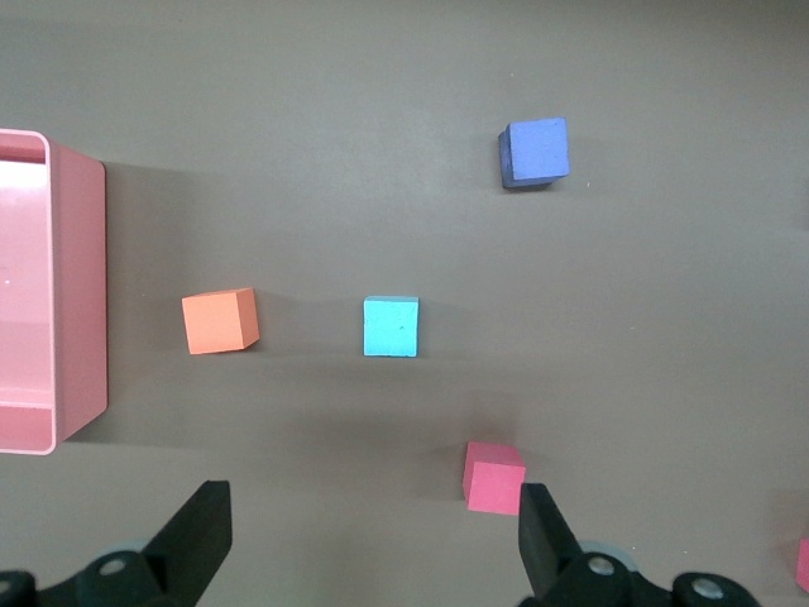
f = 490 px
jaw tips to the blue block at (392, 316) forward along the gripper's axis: 37 cm
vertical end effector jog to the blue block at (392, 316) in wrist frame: 2 cm up
